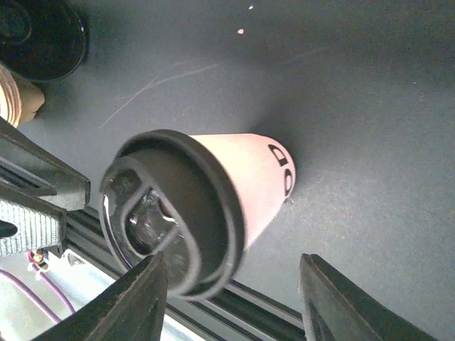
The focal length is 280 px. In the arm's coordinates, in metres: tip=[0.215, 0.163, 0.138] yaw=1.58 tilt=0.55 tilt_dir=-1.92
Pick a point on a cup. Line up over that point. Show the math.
Cup: at (234, 185)
Going straight down, the gripper lands at: (321, 173)
Gap right in the picture ≈ -0.018 m
Gap up in the picture ≈ 0.017 m (measured in the arm's xy plane; from this camera angle, the point appears below the landing spot)
Picture right, in the arm's axes = (cos(yaw), sin(yaw)) = (cos(1.58), sin(1.58)) = (-0.009, 1.000)
Picture up, in the arm's axes = (-sin(yaw), cos(yaw)) = (-1.000, -0.009)
Move = gap right · picture right + gap up · picture up = -0.018 · (-0.009, 1.000) + 0.017 · (-1.000, -0.009) = (-0.017, -0.018) m
Goal = tip + move = (0.215, 0.163) + (-0.017, -0.018) = (0.198, 0.145) m
Distance to move = √((-0.017)² + (-0.018)²) = 0.025 m
Lined up before moving (within 0.02 m)? 0.025 ≥ 0.02, so no
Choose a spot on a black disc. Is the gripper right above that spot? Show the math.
Black disc: at (39, 35)
Going straight down, the gripper lands at: (321, 173)
Gap right in the picture ≈ -0.332 m
Gap up in the picture ≈ 0.129 m
Picture right, in the arm's axes = (cos(yaw), sin(yaw)) = (cos(1.58), sin(1.58)) = (-0.009, 1.000)
Picture up, in the arm's axes = (-sin(yaw), cos(yaw)) = (-1.000, -0.009)
Move = gap right · picture right + gap up · picture up = -0.332 · (-0.009, 1.000) + 0.129 · (-1.000, -0.009) = (-0.126, -0.333) m
Goal = tip + move = (0.215, 0.163) + (-0.126, -0.333) = (0.089, -0.170) m
Distance to move = √((-0.126)² + (-0.333)²) = 0.356 m
Lined up (within 0.02 m)? 0.356 ≥ 0.02, so no
